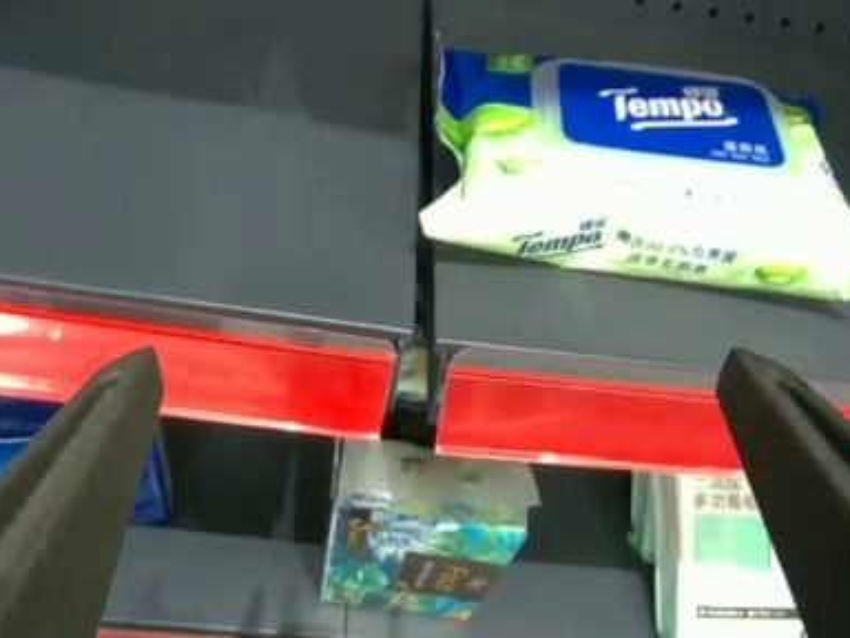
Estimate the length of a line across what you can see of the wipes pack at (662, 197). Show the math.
True size ~ 9.4 cm
Opposite edges: (653, 278), (677, 71)
Apparent size = sqrt((677 - 653)**2 + (278 - 71)**2) = 208 px
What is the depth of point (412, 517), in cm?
47.2
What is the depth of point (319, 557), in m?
0.635
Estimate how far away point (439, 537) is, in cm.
49.1
